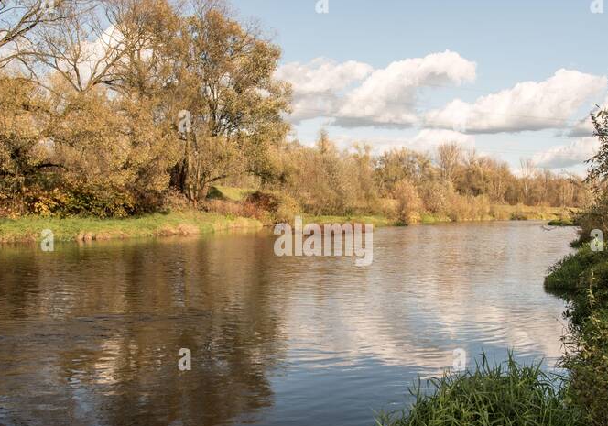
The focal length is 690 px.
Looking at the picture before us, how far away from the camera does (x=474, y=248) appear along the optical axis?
4042cm

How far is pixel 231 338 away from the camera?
49.4 feet

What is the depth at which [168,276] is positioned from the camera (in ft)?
82.8

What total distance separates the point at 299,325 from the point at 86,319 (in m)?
5.19

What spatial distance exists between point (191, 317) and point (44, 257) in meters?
15.0

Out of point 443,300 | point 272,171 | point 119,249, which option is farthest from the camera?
point 272,171

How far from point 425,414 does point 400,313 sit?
10350mm

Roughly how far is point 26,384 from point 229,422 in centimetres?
390

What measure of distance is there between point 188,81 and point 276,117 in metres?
7.53

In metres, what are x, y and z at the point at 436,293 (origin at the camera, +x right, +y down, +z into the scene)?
(4.20, 2.56, 21.66)

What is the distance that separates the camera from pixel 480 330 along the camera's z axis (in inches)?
609

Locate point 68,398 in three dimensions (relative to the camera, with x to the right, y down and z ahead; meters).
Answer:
(-3.64, 2.87, 10.53)

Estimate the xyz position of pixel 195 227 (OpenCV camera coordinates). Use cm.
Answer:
(-755, 109, 4860)

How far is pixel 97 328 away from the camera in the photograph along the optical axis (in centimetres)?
1580

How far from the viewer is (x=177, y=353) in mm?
13548

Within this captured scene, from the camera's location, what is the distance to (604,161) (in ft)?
53.5

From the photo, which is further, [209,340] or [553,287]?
[553,287]

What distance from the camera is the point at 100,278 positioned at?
23940mm

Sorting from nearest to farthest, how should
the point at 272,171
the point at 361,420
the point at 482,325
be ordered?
1. the point at 361,420
2. the point at 482,325
3. the point at 272,171

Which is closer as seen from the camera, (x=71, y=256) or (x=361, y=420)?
(x=361, y=420)

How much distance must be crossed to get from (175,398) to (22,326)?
6790mm

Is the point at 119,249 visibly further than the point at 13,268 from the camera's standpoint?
Yes

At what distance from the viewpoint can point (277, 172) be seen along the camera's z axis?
189ft
